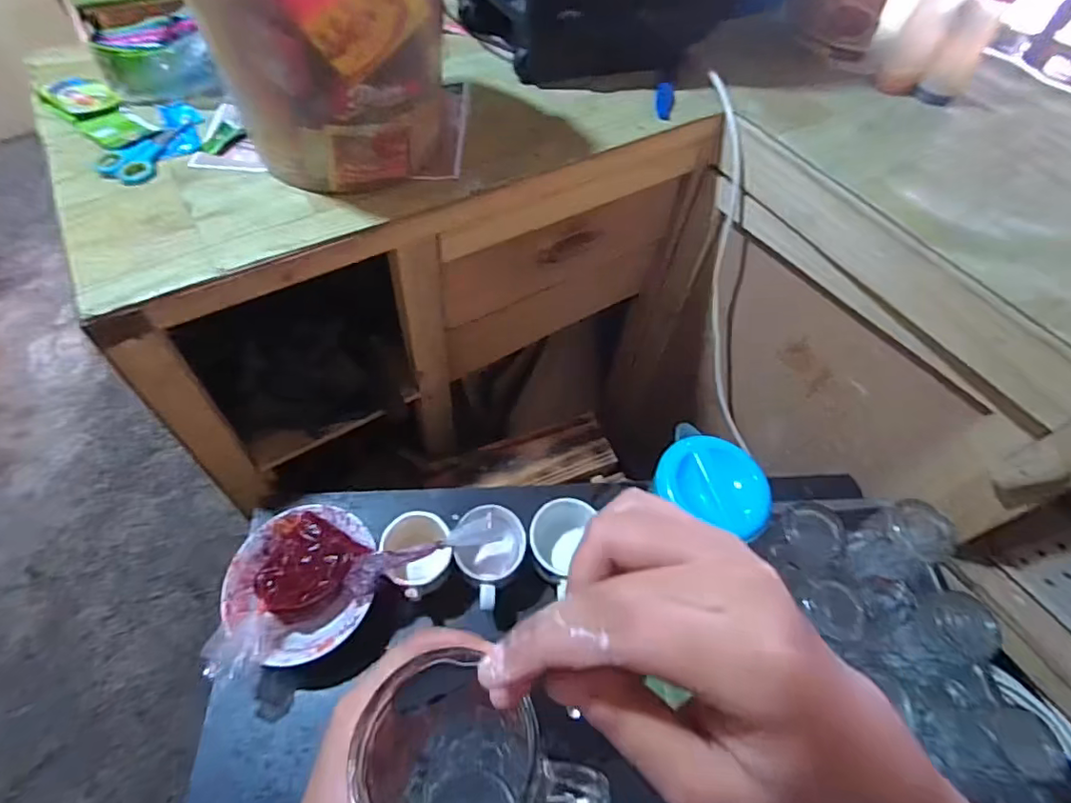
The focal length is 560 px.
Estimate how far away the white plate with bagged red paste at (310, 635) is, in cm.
60.9
